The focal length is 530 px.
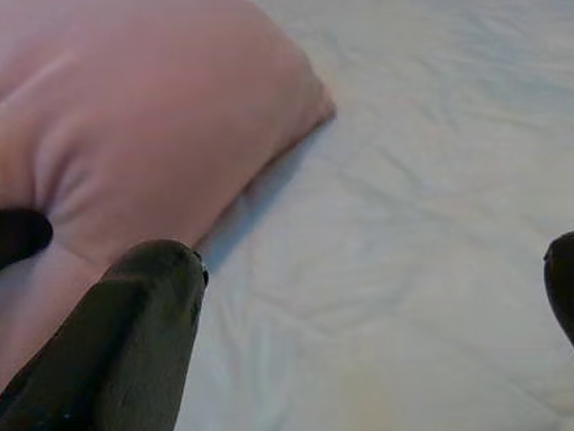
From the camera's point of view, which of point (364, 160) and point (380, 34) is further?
point (380, 34)

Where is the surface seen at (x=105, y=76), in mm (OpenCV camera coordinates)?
(-96, -74, 297)

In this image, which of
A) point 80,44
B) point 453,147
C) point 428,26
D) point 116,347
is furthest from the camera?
point 428,26

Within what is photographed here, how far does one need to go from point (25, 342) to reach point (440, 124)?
0.304 m

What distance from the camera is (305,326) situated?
0.896ft

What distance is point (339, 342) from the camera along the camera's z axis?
0.261 metres

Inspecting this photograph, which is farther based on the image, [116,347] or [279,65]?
[279,65]

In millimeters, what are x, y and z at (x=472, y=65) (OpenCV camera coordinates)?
(166, -134, 467)

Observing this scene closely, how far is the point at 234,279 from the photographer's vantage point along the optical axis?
1.017 ft

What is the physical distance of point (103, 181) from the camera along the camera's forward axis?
293mm

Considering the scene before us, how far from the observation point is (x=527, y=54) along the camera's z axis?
0.463 metres

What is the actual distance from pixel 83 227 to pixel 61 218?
0.038ft

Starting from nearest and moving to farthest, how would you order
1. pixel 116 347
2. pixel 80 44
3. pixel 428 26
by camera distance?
1. pixel 116 347
2. pixel 80 44
3. pixel 428 26

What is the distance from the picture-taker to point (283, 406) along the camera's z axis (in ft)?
0.800

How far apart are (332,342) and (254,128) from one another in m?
0.166

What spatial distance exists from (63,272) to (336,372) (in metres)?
0.147

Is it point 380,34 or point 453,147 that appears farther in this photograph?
point 380,34

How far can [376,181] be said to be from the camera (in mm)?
355

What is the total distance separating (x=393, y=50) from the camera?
52.3cm

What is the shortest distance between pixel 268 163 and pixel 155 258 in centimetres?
31.0

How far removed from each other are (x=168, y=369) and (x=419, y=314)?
19.8 cm

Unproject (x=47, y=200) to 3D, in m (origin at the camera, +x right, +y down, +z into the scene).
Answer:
(-0.118, -0.007, 0.277)

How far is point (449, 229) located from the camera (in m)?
0.306
